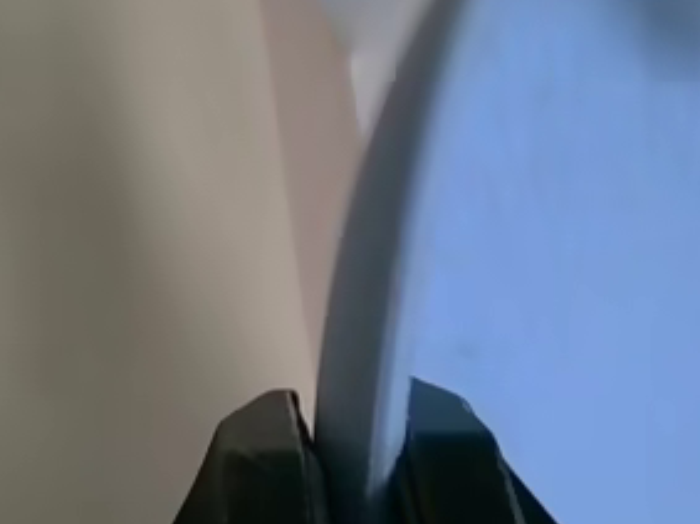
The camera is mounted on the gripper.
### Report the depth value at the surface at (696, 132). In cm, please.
16.4

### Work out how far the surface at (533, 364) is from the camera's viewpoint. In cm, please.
13.0

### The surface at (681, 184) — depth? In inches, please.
6.3

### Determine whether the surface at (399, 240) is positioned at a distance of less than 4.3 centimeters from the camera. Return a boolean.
false

